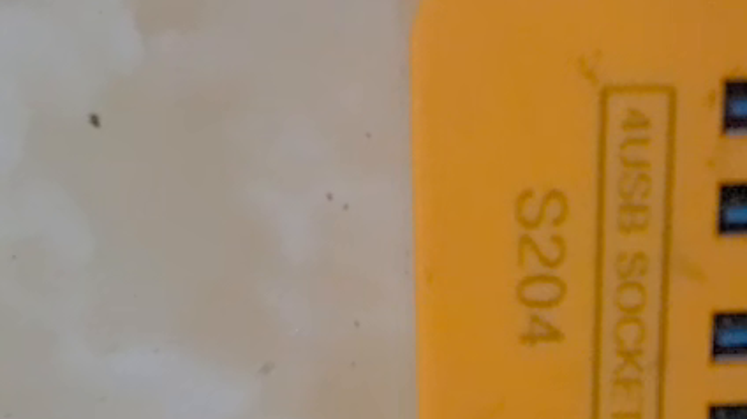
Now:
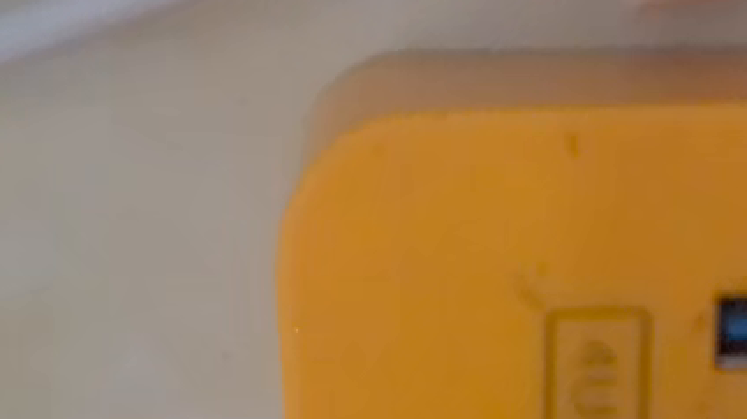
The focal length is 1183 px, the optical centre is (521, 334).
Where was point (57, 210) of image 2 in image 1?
[245, 8]
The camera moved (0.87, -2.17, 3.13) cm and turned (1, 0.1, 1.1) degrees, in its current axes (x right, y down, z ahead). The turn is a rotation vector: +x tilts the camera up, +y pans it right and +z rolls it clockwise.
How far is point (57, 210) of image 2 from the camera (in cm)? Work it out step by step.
In image 1: (245, 8)
Lens distortion: small, but non-square pixels can throw off triangulation
Depth by eye ≈ 10.6 cm
